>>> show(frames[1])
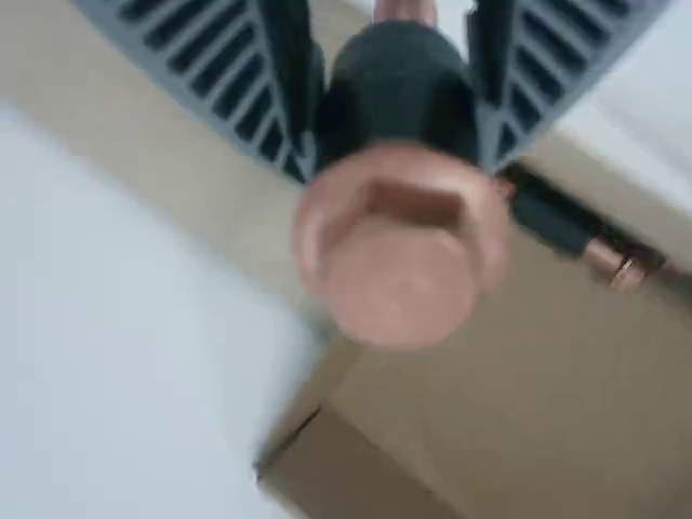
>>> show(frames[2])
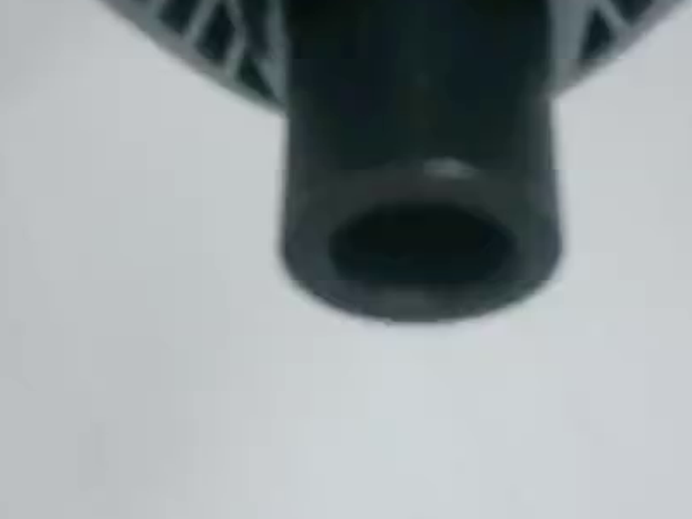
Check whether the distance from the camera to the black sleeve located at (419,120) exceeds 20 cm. No.
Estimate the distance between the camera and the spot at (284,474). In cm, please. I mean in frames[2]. About 24.7 cm.
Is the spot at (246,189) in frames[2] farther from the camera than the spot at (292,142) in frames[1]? Yes.
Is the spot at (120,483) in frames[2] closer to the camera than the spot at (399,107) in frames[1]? No.
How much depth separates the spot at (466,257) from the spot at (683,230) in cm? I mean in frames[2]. About 12.5 cm.
